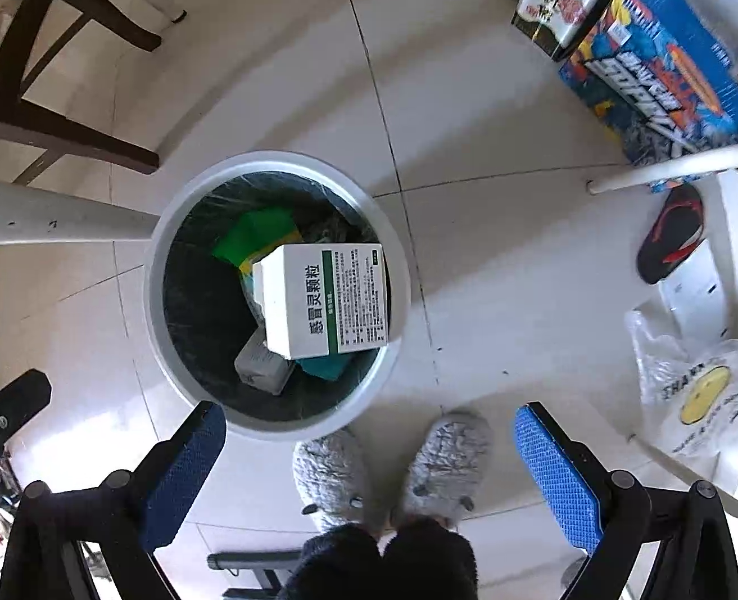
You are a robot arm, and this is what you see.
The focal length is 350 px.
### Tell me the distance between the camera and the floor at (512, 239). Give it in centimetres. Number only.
50.4

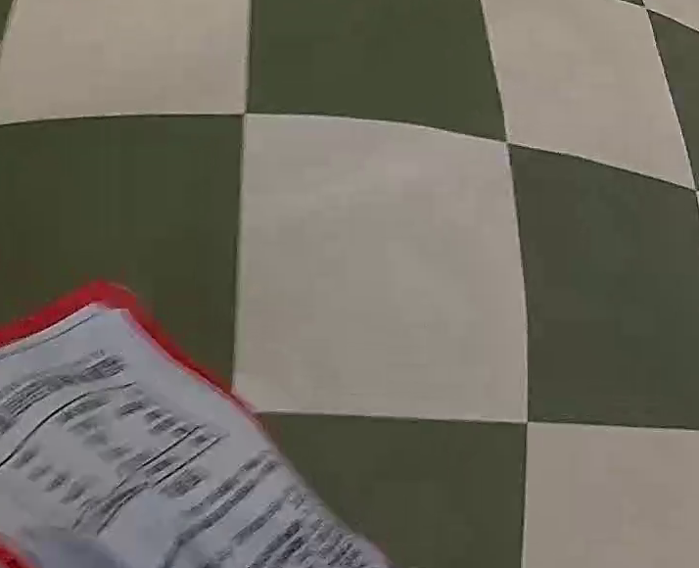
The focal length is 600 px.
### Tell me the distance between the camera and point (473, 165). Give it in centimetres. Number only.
16.7

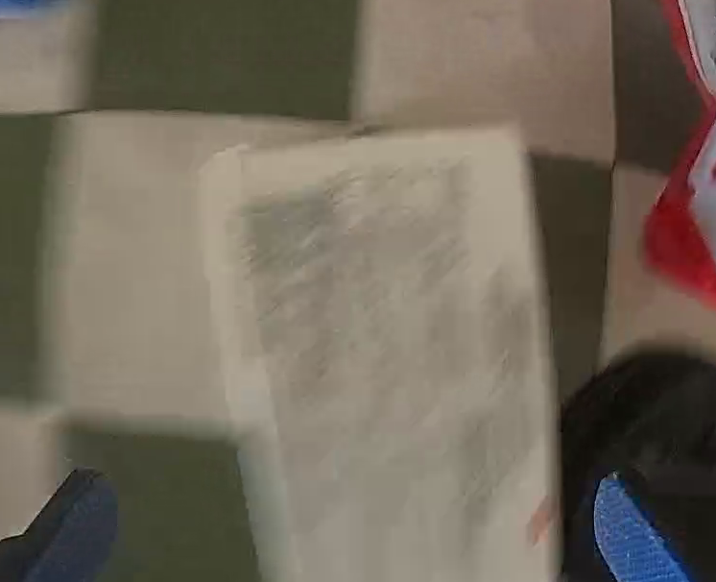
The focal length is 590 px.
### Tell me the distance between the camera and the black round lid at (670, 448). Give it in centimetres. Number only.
19.4

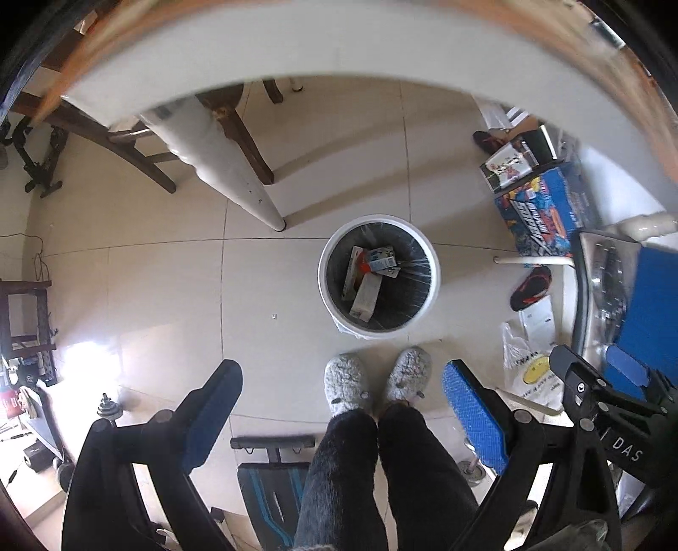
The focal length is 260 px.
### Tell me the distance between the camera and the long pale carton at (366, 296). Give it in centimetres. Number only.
58.5

